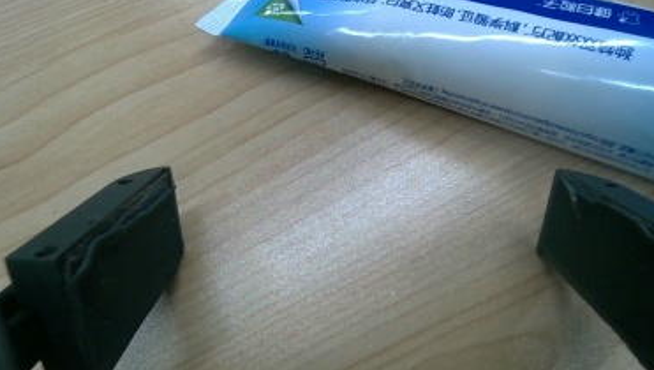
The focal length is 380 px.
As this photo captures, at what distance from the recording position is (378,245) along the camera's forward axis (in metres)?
0.099

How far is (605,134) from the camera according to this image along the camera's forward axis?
9.0cm

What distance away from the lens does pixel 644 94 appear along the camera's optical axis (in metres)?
0.083

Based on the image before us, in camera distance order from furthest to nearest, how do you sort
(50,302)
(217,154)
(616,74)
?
1. (217,154)
2. (616,74)
3. (50,302)

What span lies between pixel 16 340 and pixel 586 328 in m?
0.114

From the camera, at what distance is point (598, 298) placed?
0.069 metres

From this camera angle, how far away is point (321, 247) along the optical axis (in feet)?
0.326

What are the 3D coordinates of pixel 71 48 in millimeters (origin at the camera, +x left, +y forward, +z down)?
(84, 126, -45)

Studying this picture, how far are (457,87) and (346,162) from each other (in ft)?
0.118

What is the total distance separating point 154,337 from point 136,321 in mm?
21

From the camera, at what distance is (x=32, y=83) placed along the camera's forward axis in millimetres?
120

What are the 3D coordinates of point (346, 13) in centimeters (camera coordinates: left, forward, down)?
(-0.5, 10.3, -4.6)

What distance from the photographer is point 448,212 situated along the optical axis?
0.103 meters

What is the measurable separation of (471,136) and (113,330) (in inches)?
3.97

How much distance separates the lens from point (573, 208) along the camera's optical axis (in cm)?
7.2

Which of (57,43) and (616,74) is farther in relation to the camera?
(57,43)

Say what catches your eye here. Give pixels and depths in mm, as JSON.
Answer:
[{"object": "toothpaste tube", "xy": [510, 66], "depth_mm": 91}]

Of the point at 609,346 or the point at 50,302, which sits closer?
the point at 50,302
